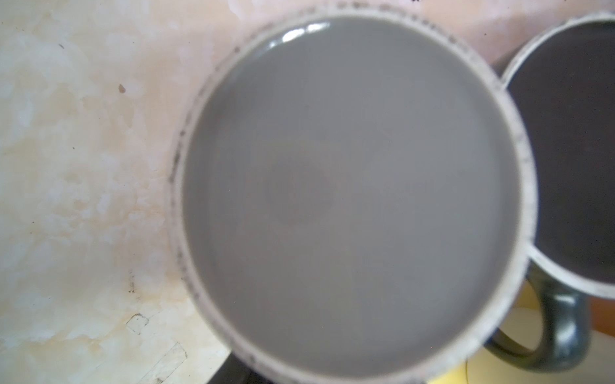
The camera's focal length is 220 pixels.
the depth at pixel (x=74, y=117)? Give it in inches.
6.4 in

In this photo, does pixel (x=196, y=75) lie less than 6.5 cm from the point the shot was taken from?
no

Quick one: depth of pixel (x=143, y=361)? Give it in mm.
162 mm

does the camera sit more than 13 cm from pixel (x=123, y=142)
yes

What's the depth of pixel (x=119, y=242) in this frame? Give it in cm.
16.2 cm

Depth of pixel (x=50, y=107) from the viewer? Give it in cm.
16.2 cm

